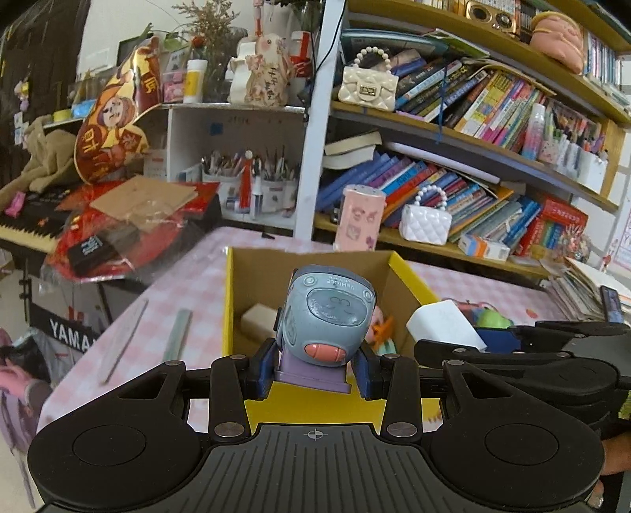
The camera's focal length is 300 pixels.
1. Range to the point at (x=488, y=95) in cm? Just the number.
54.9
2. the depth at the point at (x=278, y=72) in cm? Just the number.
54.5
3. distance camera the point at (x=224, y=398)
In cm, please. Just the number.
7.3
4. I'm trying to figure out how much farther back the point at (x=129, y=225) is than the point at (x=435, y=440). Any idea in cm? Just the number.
45.5
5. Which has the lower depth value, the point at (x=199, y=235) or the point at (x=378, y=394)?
point at (x=378, y=394)
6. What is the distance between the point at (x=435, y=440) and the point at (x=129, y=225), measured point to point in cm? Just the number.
62.7
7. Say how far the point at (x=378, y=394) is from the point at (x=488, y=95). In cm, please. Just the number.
77.8
